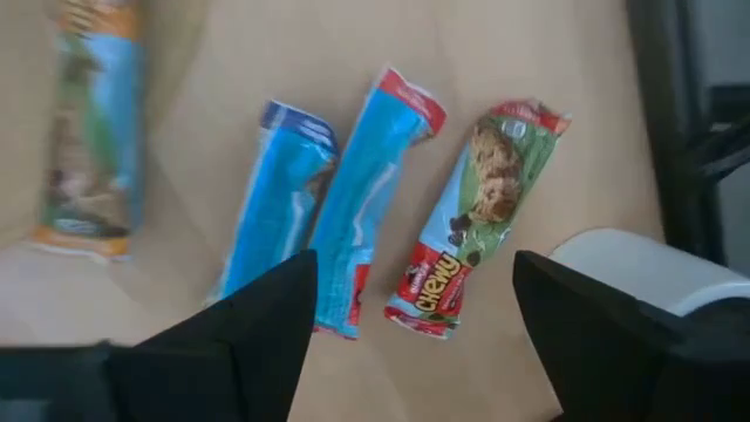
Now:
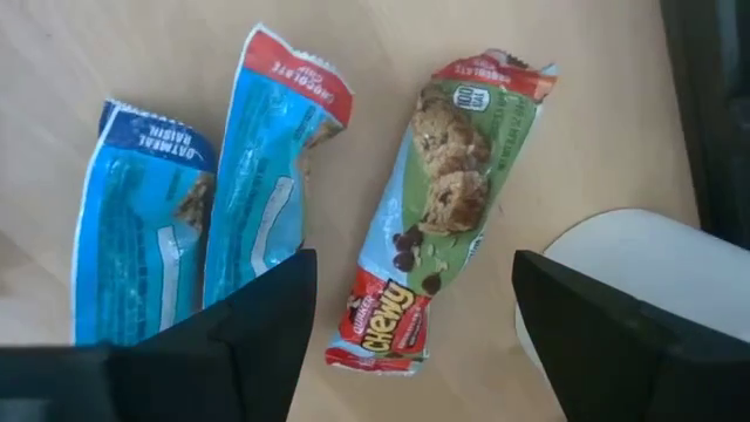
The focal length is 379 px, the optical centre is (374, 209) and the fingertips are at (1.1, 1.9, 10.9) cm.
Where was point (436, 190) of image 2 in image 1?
[484, 188]
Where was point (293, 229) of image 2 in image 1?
[387, 202]
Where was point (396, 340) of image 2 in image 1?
[442, 301]
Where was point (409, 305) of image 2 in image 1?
[456, 272]
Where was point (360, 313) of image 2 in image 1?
[417, 277]
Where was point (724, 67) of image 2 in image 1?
[680, 125]
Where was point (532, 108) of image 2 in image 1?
[553, 139]
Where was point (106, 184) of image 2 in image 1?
[277, 154]
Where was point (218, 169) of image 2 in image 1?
[343, 155]
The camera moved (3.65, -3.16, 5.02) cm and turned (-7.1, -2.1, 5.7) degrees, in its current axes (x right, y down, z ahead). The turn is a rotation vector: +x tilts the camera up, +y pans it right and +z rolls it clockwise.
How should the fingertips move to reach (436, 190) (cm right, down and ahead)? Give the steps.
Match in image 1: (484, 188)
Lens distortion: small
With the camera's turn undone = (484, 188) rotated by (7.1, 2.1, -5.7) degrees = (496, 128)
Disparity in y = 128 − 190 = -62 px
Pixels from centre = 128 − 209 = -81 px
Depth = (focal length × move down − pixels from centre × move ahead) ÷ disparity = (379 × (-3.16) − (-81) × 5.02) ÷ (-62) = (-1197.64 − (-406.62)) ÷ (-62) = -791.02 ÷ (-62) = 12.8 cm
Right of the camera = (x − centre x) × depth ÷ focal length = (436 − 374) × 12.8 ÷ 379 = 2.1 cm
Down from the camera = (y − centre y) × depth ÷ focal length = (190 − 209) × 12.8 ÷ 379 = -0.6 cm
From the fingertips = (right, down, depth) − fingertips = (2.1, -0.6, 12.8) − (1.1, 1.9, 10.9) = (1.0, -2.5, 1.9) cm
Would closing now pinch that exact spot? no
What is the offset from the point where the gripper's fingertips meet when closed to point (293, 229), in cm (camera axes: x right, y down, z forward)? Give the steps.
Match in image 1: (387, 202)
Lens distortion: small
With the camera's turn undone = (387, 202) rotated by (7.1, 2.1, -5.7) degrees = (398, 153)
Disparity in x = 398 − 293 = 105 px
Pixels from centre = 398 − 374 = 24 px
Depth = (focal length × move right − pixels from centre × move ahead) ÷ disparity = (379 × 3.65 − 24 × 5.02) ÷ 105 = (1383.35 − 120.48) ÷ 105 = 1262.87 ÷ 105 = 12.0 cm
Right of the camera = (x − centre x) × depth ÷ focal length = (293 − 374) × 12.0 ÷ 379 = -2.6 cm
Down from the camera = (y − centre y) × depth ÷ focal length = (229 − 209) × 12.0 ÷ 379 = 0.6 cm
From the fingertips = (right, down, depth) − fingertips = (-2.6, 0.6, 12.0) − (1.1, 1.9, 10.9) = (-3.7, -1.3, 1.1) cm
Would closing now pinch that exact spot? maybe
